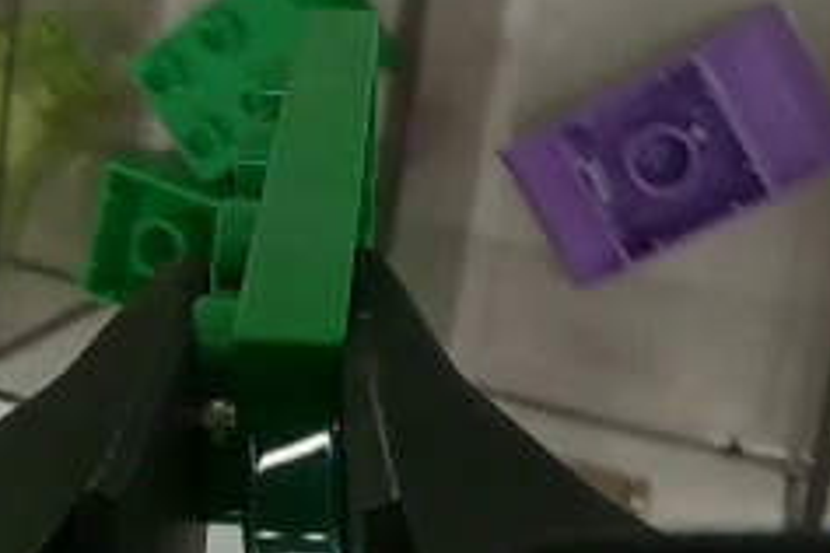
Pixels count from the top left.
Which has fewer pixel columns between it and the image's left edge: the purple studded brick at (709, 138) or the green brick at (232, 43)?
the green brick
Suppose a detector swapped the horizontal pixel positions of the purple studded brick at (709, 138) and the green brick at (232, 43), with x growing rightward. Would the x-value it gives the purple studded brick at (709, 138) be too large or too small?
too small
